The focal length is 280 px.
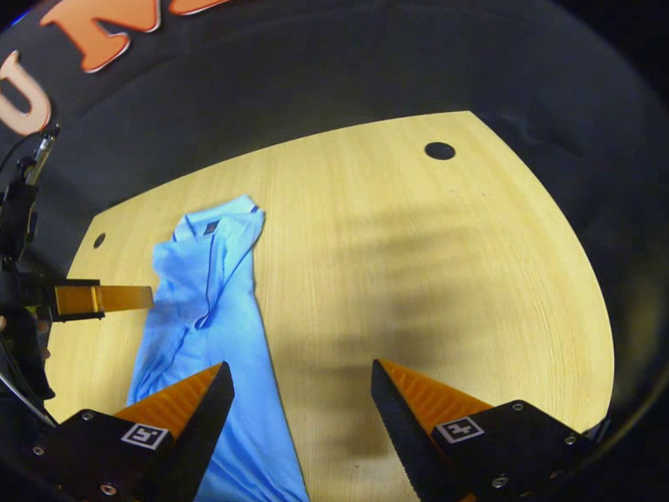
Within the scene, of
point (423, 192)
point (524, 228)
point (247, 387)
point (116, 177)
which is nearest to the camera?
point (247, 387)

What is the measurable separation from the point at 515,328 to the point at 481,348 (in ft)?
0.16

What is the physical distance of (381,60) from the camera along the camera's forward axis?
0.35 meters

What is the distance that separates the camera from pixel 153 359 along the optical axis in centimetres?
28.4

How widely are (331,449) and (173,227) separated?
1.661 ft

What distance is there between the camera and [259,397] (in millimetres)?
253

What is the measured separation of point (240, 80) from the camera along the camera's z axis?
0.36 meters

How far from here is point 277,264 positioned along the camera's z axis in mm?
361

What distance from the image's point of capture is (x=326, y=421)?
227mm

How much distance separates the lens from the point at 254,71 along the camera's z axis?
350 mm

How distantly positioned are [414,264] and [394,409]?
0.23m

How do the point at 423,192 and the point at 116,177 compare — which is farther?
the point at 116,177

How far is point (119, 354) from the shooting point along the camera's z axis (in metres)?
0.32

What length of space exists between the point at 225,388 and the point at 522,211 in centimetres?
40.4

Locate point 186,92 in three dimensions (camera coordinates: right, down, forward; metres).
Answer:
(-0.252, -0.327, 0.355)

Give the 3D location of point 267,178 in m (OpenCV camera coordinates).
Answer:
(-0.123, -0.156, 0.485)

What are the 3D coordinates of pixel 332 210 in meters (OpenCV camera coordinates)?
(-0.002, -0.067, 0.395)

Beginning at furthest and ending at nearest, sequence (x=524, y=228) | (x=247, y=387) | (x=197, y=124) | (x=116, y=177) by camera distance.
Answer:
(x=116, y=177)
(x=197, y=124)
(x=524, y=228)
(x=247, y=387)

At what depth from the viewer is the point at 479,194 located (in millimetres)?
348

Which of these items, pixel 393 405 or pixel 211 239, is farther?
pixel 211 239

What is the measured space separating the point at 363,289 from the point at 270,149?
417mm

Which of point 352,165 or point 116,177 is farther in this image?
point 116,177

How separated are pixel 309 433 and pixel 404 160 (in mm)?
457
